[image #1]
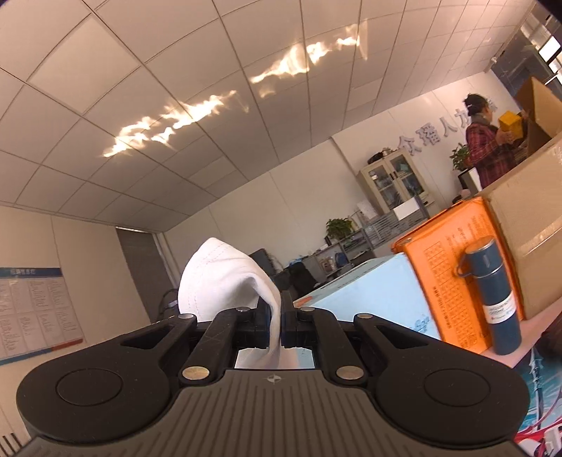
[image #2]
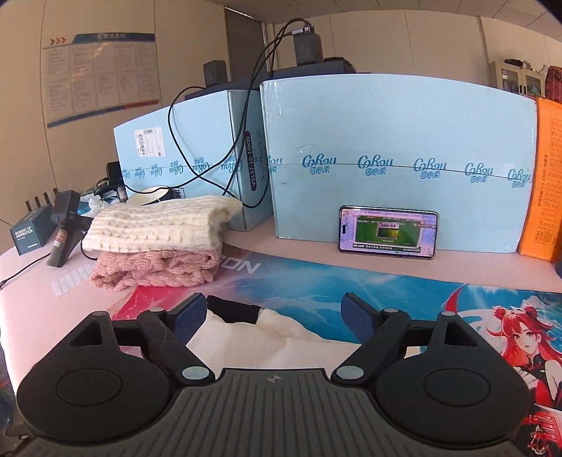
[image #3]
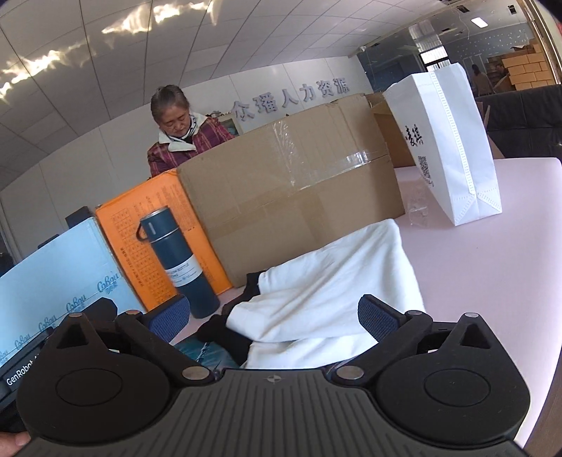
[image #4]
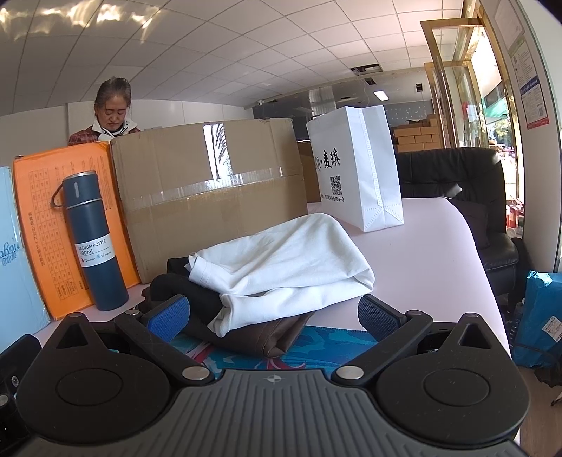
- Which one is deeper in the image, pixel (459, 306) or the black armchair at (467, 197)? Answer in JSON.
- {"answer": "black armchair at (467, 197)"}
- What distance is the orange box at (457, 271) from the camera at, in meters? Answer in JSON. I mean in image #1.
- {"answer_m": 0.37}
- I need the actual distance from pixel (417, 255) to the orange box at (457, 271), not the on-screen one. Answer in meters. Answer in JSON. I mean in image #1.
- {"answer_m": 0.08}
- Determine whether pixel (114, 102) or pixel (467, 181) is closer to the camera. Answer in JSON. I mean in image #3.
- {"answer": "pixel (467, 181)"}
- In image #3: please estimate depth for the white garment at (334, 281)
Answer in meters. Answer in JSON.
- {"answer_m": 0.28}
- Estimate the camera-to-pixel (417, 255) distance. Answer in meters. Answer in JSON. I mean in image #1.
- {"answer_m": 0.40}
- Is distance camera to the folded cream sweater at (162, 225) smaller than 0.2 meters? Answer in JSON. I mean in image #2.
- {"answer": false}
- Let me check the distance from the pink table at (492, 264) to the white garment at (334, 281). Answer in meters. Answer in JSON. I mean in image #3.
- {"answer_m": 0.21}
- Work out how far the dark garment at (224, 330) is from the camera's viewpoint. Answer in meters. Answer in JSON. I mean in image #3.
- {"answer_m": 0.26}
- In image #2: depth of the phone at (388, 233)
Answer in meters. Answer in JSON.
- {"answer_m": 0.37}
